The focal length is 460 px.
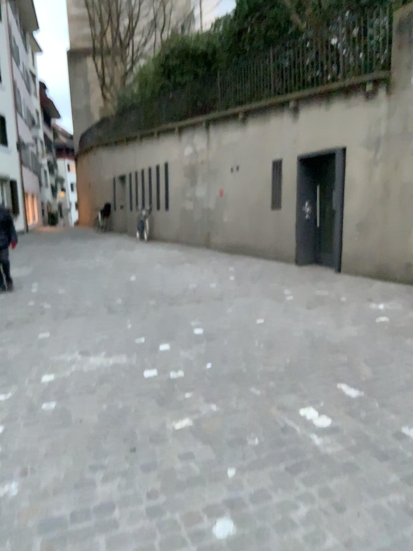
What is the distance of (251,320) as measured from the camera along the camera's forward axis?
4.76 m

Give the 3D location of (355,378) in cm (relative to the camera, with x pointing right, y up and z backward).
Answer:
(103, -75, -317)

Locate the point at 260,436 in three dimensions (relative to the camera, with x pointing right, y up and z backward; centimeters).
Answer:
(30, -90, -248)

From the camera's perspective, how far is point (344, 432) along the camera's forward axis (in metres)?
2.46

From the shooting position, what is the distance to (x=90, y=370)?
146 inches

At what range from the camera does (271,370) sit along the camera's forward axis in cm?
346

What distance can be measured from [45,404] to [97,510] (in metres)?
1.34

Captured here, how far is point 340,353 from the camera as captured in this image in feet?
12.2

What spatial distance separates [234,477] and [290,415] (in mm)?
700

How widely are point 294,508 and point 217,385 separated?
1.39m

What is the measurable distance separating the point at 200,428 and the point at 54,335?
264 centimetres

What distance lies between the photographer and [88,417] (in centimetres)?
288

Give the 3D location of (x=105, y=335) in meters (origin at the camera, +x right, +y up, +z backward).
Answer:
(-1.01, -0.67, -4.64)

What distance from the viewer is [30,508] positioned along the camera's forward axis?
2.01 m

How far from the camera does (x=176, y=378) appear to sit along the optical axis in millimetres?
3418

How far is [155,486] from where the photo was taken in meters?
2.09

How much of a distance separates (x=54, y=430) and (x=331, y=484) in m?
1.62
